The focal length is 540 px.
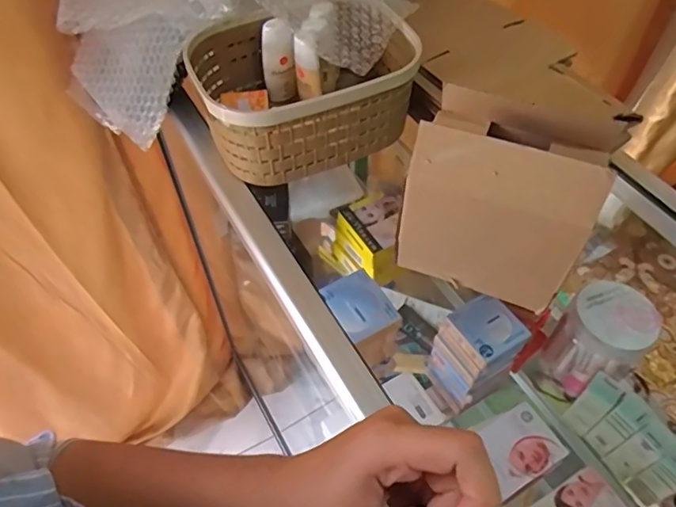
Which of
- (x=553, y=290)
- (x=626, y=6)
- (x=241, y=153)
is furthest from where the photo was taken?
(x=626, y=6)

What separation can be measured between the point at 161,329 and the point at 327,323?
1.178ft

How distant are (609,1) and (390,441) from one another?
0.810 metres

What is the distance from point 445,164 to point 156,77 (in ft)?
1.107

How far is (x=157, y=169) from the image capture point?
87.4cm

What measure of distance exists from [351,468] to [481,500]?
6.1 centimetres

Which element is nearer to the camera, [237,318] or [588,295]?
[588,295]

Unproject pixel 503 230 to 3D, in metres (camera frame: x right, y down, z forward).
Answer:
(0.124, -0.017, 0.403)

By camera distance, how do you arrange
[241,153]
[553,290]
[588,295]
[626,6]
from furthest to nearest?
[626,6] > [588,295] > [241,153] > [553,290]

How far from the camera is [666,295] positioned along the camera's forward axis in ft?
5.327

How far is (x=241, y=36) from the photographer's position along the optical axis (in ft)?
1.835

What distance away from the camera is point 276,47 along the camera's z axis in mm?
559

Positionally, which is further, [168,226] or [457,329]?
[168,226]

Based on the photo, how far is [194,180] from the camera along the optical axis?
100.5 cm

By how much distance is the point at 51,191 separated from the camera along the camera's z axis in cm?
77.8

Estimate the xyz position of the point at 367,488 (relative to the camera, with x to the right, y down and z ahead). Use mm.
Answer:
(14, 110, 254)

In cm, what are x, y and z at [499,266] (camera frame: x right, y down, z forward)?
(13.0, 1.0, 43.3)

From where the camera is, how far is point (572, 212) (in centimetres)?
36.7

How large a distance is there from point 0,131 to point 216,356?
0.871 m

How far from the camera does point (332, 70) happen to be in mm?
582

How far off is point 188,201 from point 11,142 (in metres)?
0.366

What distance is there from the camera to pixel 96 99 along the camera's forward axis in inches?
24.06

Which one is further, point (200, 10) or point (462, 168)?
point (200, 10)
